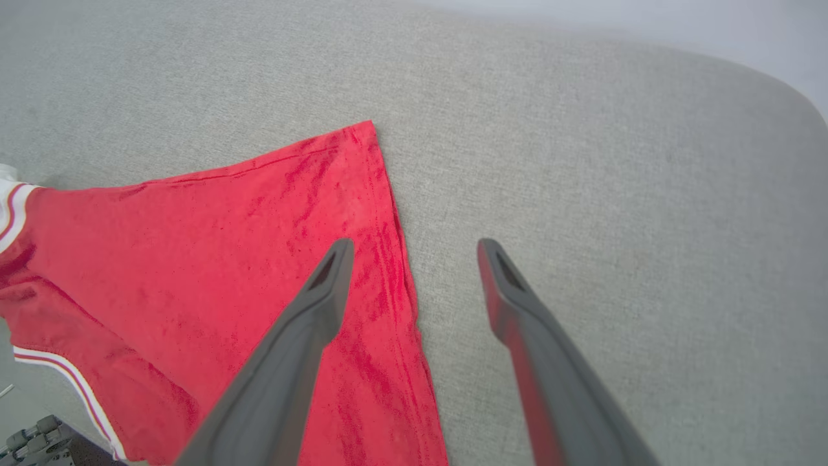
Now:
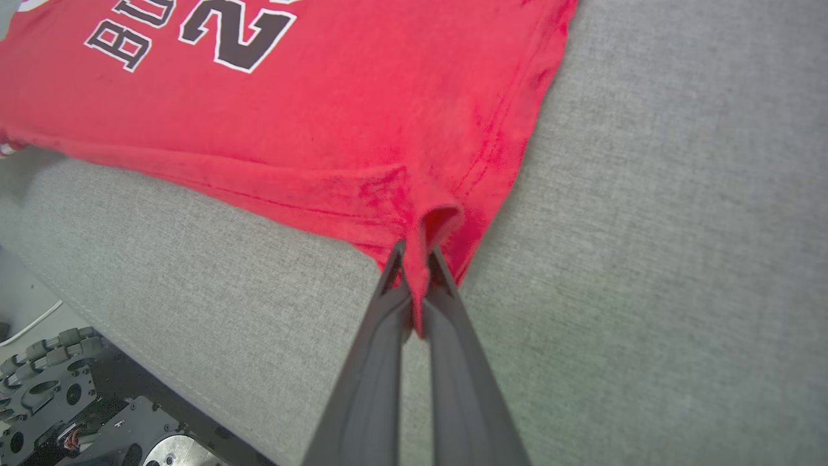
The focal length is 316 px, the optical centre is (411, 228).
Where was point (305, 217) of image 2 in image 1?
hidden
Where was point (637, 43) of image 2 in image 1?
[451, 259]
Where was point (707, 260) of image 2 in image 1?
[477, 406]
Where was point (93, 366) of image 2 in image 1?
[71, 449]
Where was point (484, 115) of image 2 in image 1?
[356, 313]
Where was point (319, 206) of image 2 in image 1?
hidden
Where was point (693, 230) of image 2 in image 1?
[470, 388]
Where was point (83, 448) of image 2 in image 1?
out of view
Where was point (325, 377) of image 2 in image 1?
out of view
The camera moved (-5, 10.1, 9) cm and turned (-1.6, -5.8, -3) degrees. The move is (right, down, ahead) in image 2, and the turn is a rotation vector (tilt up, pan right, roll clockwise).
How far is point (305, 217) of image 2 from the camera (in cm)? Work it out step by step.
Match in image 1: hidden, so can't triangulate
Depth by eye ≈ 14.5 cm
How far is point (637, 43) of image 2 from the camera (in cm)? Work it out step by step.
Match in image 1: (451, 259)
Lens distortion: small
Without the rotation = (451, 259) rotated by (1.6, 5.8, 3) degrees = (482, 254)
Disparity in y = 254 - 43 = 211 px
Pixels from centre = 254 - 228 = 26 px
Depth = (focal length * move down - pixels from centre * move ahead) / disparity = (316 * 10.1 - 26 * 9) / 211 = (3191.6 - 234) / 211 = 2957.6 / 211 = 14.0 cm
